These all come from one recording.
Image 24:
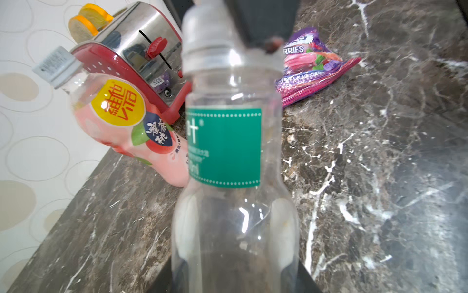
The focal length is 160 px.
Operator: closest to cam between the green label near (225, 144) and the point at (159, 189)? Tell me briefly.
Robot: The green label near (225, 144) is nearer the lens.
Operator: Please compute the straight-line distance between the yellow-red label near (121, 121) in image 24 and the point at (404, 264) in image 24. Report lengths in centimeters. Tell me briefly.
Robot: About 27.6 cm apart.
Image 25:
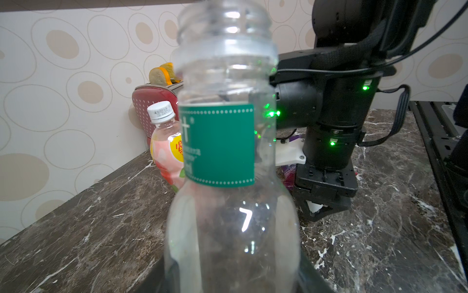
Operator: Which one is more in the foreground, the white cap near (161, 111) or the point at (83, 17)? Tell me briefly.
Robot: The white cap near (161, 111) is the nearer one.
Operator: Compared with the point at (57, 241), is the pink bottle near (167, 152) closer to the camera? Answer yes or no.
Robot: yes
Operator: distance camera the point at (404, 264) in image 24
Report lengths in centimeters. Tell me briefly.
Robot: Its depth is about 13.3 cm.
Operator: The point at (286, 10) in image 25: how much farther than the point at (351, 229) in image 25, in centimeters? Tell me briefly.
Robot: by 32.8 cm
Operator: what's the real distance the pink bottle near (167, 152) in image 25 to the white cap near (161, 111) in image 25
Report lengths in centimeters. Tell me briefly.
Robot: About 4.9 cm, straight-line.
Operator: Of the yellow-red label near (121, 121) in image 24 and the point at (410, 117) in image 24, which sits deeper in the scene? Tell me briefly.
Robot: The point at (410, 117) in image 24, I'd say.
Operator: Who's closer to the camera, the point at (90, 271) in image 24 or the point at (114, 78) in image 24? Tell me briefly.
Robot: The point at (114, 78) in image 24, I think.
